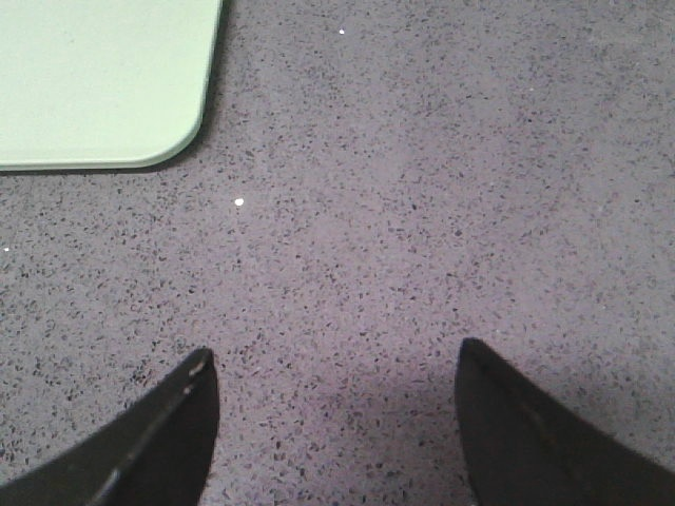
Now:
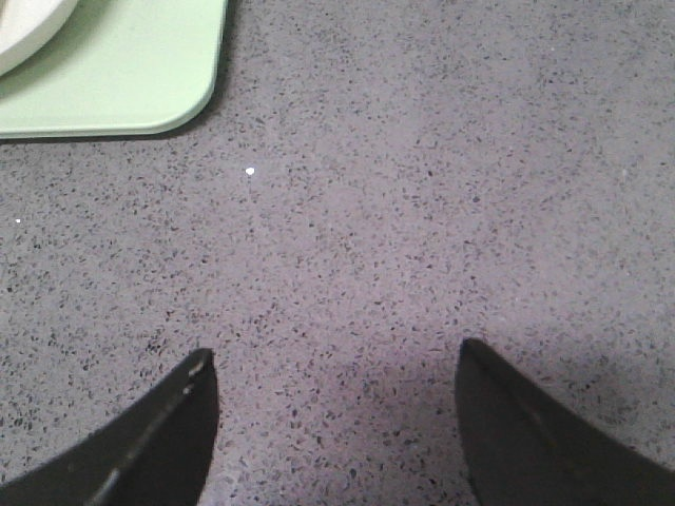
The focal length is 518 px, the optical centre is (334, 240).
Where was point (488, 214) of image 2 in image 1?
[470, 247]
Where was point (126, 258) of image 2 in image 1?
[113, 288]
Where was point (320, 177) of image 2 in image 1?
[307, 209]
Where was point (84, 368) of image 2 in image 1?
[69, 398]
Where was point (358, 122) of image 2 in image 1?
[344, 156]
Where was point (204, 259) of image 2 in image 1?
[191, 290]
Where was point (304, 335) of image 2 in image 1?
[289, 366]
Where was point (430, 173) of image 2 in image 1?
[414, 207]
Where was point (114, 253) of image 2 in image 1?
[102, 283]
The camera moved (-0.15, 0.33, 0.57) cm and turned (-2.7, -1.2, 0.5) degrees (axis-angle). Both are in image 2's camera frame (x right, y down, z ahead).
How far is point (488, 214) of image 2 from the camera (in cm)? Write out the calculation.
In image 1: (470, 247)
Lens distortion: small
Corrected for the turn = (470, 247) rotated by (2.7, 1.2, -0.5) degrees = (482, 221)
Parallax in y = 221 - 214 = 7 px, too small to triangulate
Depth ≈ 25.3 cm
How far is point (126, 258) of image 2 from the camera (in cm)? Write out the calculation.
In image 1: (113, 288)
Lens distortion: small
Corrected for the turn = (113, 288) rotated by (2.7, 1.2, -0.5) degrees = (127, 265)
Parallax in y = 265 - 258 = 7 px, too small to triangulate
Depth ≈ 25.9 cm
